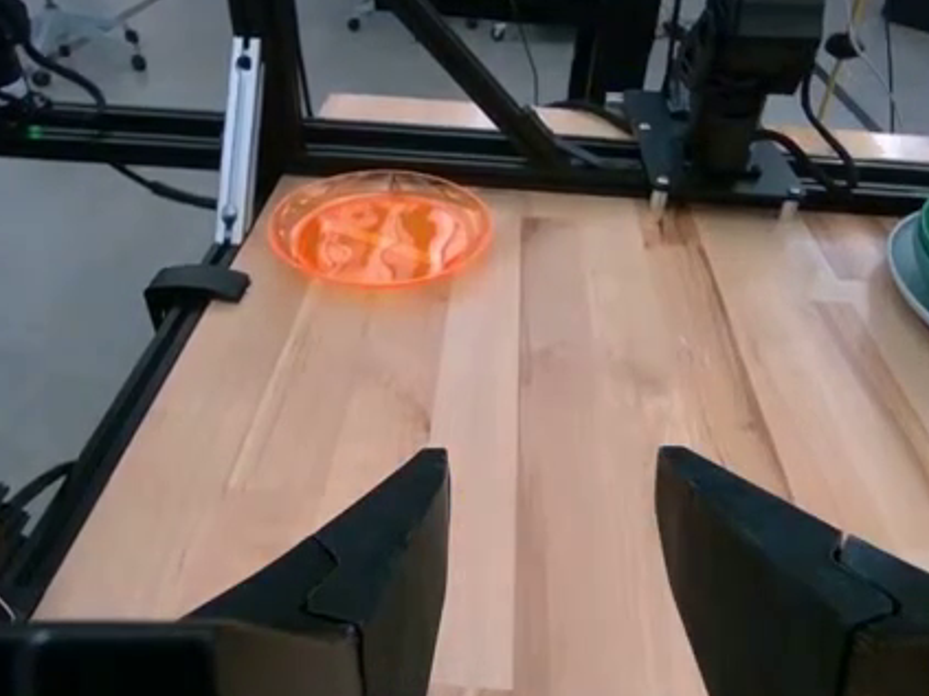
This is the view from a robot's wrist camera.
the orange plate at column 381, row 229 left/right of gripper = left
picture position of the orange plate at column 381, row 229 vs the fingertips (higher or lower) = higher
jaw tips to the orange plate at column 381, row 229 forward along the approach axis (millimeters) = 412
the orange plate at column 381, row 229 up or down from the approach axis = down
